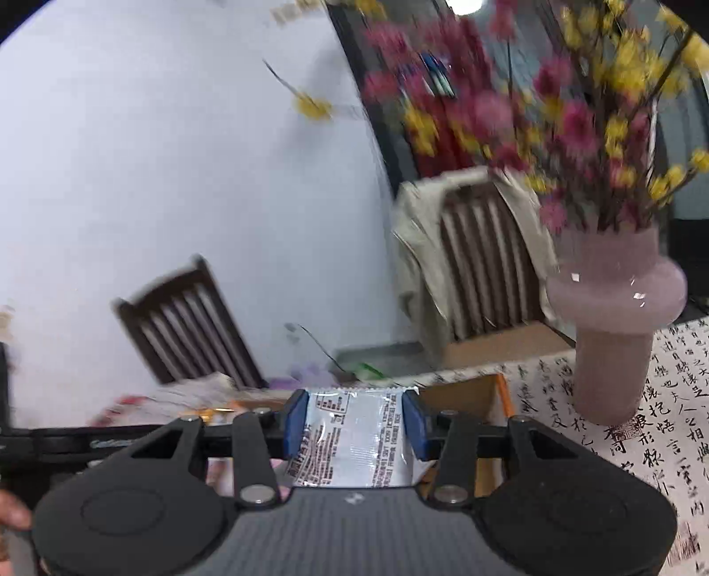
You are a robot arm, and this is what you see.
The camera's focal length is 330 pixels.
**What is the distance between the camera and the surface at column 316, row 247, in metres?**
Approximately 1.68 m.

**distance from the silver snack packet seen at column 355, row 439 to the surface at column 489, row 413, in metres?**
About 0.24 m.

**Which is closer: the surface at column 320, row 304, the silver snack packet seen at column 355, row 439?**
The silver snack packet seen at column 355, row 439 sits closer.

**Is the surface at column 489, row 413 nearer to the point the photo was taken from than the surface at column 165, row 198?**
yes

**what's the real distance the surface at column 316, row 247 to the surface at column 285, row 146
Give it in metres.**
0.56 m or so.

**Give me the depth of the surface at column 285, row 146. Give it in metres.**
Looks like 1.49 m.

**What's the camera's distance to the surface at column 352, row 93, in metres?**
I'd estimate 1.39 m.

